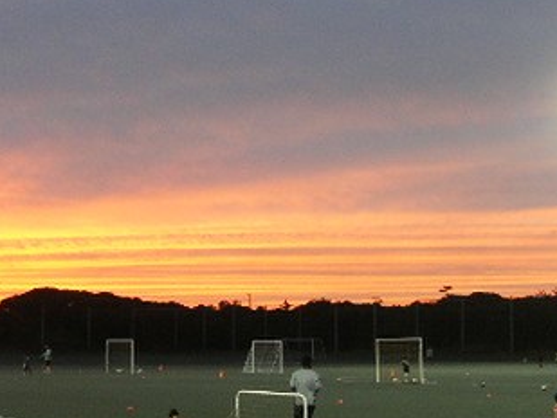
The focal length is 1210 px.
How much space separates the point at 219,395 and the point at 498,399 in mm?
8740

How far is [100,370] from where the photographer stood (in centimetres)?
6826

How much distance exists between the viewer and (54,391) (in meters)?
41.2

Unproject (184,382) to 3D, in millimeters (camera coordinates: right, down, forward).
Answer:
(-3892, 7210, 50125)

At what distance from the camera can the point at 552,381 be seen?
53.0m

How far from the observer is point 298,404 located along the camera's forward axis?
70.3ft

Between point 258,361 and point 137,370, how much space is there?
34.6 feet

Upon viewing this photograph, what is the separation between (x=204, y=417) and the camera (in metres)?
28.8

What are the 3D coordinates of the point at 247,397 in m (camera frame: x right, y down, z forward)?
(-0.96, 5.80, 37.45)

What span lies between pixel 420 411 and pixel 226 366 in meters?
45.3

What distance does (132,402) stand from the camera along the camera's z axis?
3480 centimetres

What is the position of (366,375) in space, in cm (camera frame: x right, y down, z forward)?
(429, 819, 6025)

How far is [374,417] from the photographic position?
1164 inches

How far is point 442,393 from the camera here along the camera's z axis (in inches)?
1636

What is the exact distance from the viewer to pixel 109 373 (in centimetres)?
6209
